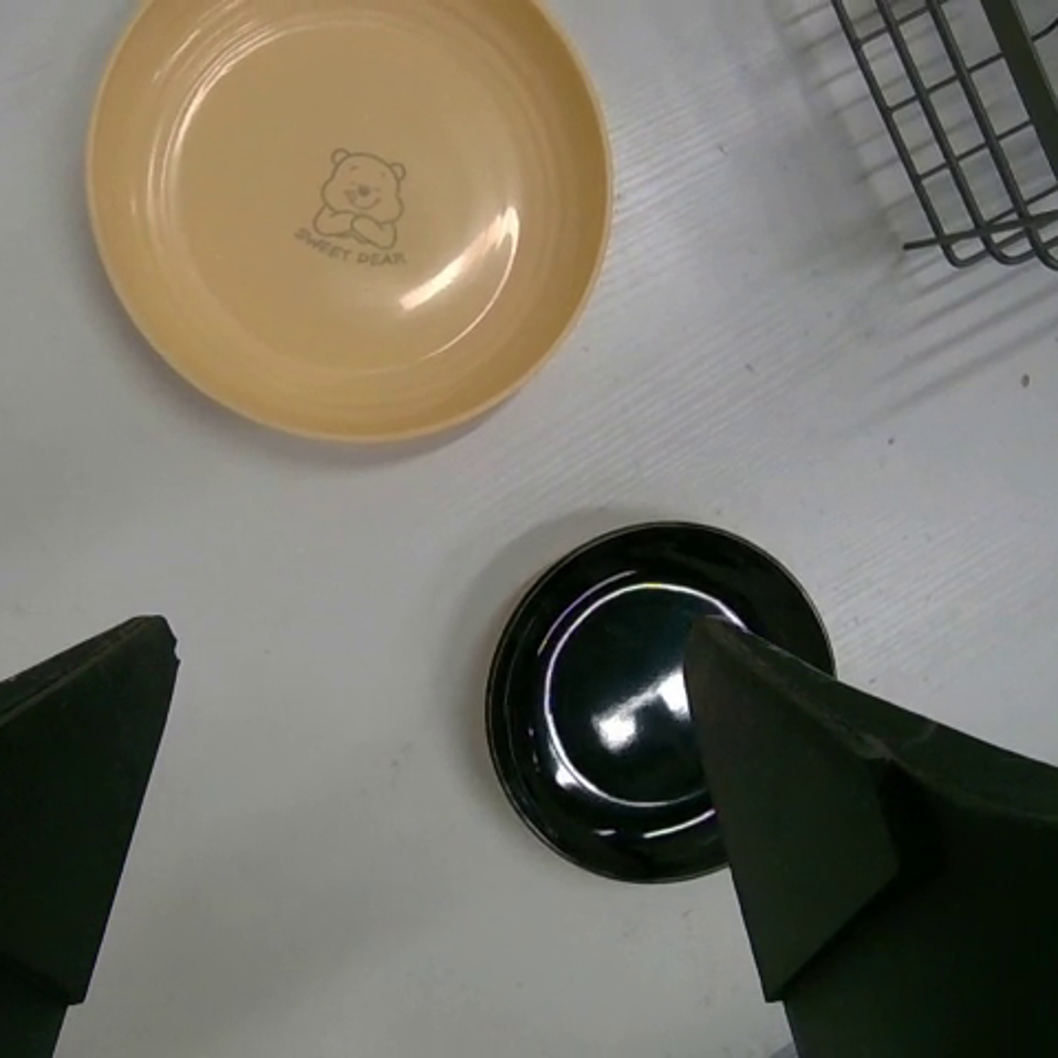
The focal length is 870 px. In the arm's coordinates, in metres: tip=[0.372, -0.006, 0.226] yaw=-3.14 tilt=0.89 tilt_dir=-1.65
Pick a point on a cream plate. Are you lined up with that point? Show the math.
Cream plate: pixel (349, 197)
Where the gripper would land if it went straight down: (395, 580)
Offset right in the picture: about -0.019 m
Offset up in the picture: about 0.155 m
Picture right, in the arm's axes = (cos(yaw), sin(yaw)) = (cos(-3.14), sin(-3.14)) = (-1.000, -0.002)
Picture up, in the arm's axes = (-sin(yaw), cos(yaw)) = (0.002, -1.000)
Move = offset right * picture right + offset up * picture up = -0.019 * (-1.000, -0.002) + 0.155 * (0.002, -1.000) = (0.019, -0.155) m
Goal = tip + move = (0.372, -0.006) + (0.019, -0.155) = (0.391, -0.161) m
Distance to move = sqrt(0.019^2 + (-0.155)^2) = 0.156 m
Lined up (within 0.02 m)? 0.156 >= 0.02, so no
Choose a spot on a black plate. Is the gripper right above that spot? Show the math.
Black plate: pixel (594, 750)
Where the gripper would land if it went straight down: (395, 580)
Offset right in the picture: about 0.083 m
Offset up in the picture: about -0.072 m
Picture right, in the arm's axes = (cos(yaw), sin(yaw)) = (cos(-3.14), sin(-3.14)) = (-1.000, -0.002)
Picture up, in the arm's axes = (-sin(yaw), cos(yaw)) = (0.002, -1.000)
Move = offset right * picture right + offset up * picture up = 0.083 * (-1.000, -0.002) + (-0.072) * (0.002, -1.000) = (-0.083, 0.072) m
Goal = tip + move = (0.372, -0.006) + (-0.083, 0.072) = (0.289, 0.066) m
Distance to move = sqrt((-0.083)^2 + 0.072^2) = 0.110 m
Lined up (within 0.02 m)? 0.110 >= 0.02, so no
